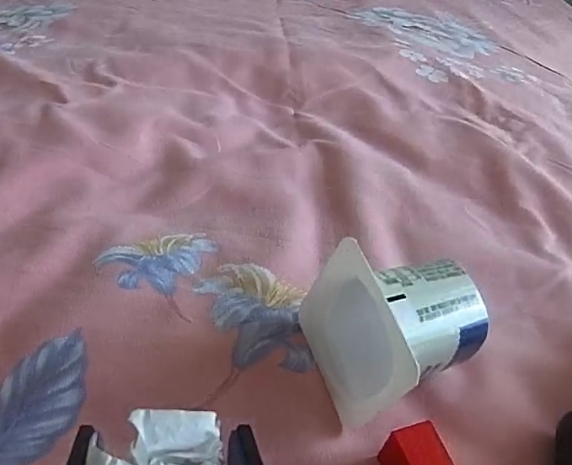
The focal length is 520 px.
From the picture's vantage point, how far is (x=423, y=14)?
2.569 feet

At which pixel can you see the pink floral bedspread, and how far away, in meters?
(78, 135), 0.366 meters

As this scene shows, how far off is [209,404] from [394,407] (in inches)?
3.34

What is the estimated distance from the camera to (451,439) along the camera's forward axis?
0.704 ft

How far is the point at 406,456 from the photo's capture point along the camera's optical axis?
0.189 metres

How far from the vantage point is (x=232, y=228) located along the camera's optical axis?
0.301 metres

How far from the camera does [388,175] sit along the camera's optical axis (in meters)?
0.372

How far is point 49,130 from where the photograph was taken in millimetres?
369

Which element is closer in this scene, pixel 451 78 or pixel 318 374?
pixel 318 374

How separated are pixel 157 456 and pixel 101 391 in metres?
0.133

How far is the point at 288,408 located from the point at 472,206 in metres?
0.218

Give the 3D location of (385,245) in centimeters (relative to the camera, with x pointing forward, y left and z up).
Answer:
(30.9, -6.0, -0.7)

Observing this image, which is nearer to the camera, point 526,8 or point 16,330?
point 16,330

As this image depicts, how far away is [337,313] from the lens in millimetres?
216

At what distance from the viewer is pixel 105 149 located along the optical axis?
0.355m

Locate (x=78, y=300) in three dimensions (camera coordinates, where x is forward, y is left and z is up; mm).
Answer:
(244, 104, -33)

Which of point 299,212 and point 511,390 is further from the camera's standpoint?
point 299,212

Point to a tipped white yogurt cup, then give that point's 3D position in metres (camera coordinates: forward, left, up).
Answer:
[396, 324], at (0.185, -0.041, -0.032)

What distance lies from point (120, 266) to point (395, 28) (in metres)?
0.577
